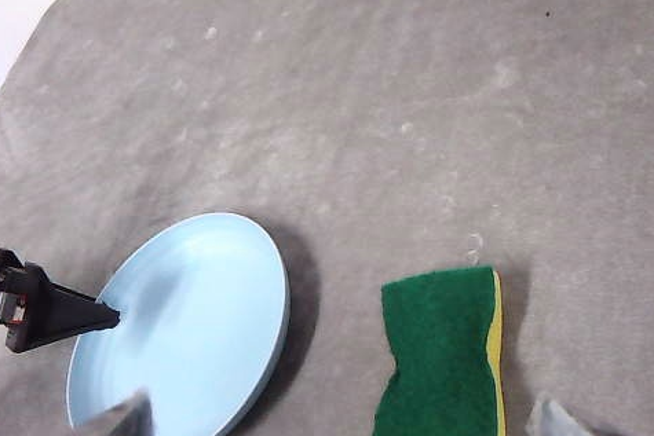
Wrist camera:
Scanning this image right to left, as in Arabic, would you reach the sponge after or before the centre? Before.
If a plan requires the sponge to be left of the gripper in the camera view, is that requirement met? No.
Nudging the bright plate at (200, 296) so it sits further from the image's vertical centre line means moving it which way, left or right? Left.
